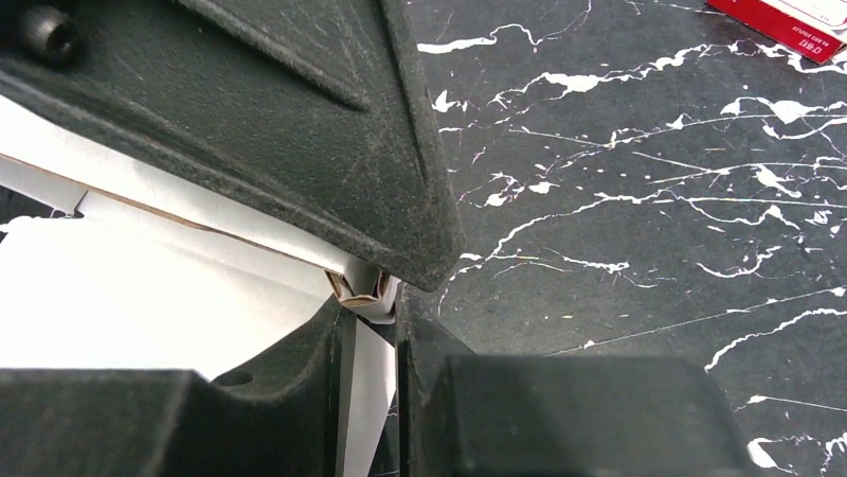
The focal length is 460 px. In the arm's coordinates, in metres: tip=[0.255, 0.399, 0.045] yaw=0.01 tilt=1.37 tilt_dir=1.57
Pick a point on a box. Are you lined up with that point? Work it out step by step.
Box: pixel (792, 9)
Where the gripper would land, going straight down: (374, 293)
Offset right in the image ~ 0.220 m
Offset up in the image ~ 0.164 m
Image right, in the arm's axes = (cos(yaw), sin(yaw)) = (cos(0.01), sin(0.01)) = (1.000, 0.010)
Image up, in the arm's axes = (-sin(yaw), cos(yaw)) = (-0.010, 1.000)
Move = offset right * image right + offset up * image up = 0.220 * (1.000, 0.010) + 0.164 * (-0.010, 1.000) = (0.218, 0.166) m
Goal = tip + move = (0.255, 0.399) + (0.218, 0.166) = (0.473, 0.565) m
Length of the move = sqrt(0.218**2 + 0.166**2) = 0.274 m
Lined up (within 0.02 m)? 0.274 >= 0.02, so no
